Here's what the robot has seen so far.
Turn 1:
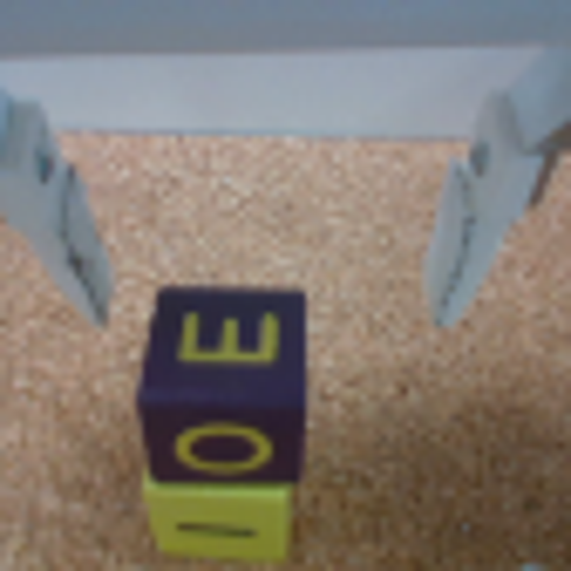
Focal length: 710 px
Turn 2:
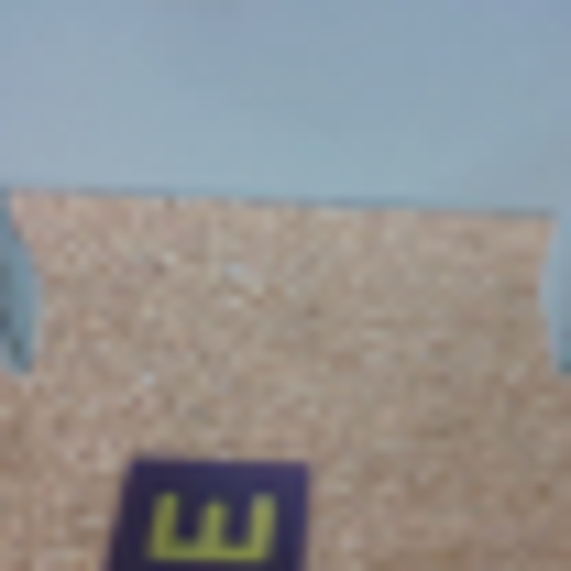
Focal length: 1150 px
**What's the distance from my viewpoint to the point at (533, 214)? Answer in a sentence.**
Looking through the camera, the point at (533, 214) is about 39 cm away.

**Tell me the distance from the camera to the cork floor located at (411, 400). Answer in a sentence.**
From where the picture was taken, the cork floor located at (411, 400) is about 32 cm away.

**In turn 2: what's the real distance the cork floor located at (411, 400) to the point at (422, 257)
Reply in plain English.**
Straight-line distance, the cork floor located at (411, 400) to the point at (422, 257): 6 cm.

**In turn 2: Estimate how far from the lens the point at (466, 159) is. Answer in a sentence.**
In camera coordinates, the point at (466, 159) has a depth of 38 cm.

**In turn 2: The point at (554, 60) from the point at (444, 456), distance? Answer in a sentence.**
A straight line from the point at (554, 60) to the point at (444, 456) would be 13 cm long.

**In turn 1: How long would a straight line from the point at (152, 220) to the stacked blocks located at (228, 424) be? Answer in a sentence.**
distance from the point at (152, 220) to the stacked blocks located at (228, 424) is roughly 16 cm

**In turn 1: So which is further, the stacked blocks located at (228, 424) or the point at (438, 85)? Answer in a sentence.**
Of the stacked blocks located at (228, 424) and the point at (438, 85), the one sitting further away is the point at (438, 85).

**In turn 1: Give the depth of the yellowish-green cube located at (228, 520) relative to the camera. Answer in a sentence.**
The yellowish-green cube located at (228, 520) is at a depth of 18 cm.

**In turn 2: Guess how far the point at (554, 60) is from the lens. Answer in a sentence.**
Looking through the camera, the point at (554, 60) is about 36 cm away.

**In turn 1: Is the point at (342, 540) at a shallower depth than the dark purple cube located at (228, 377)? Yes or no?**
no

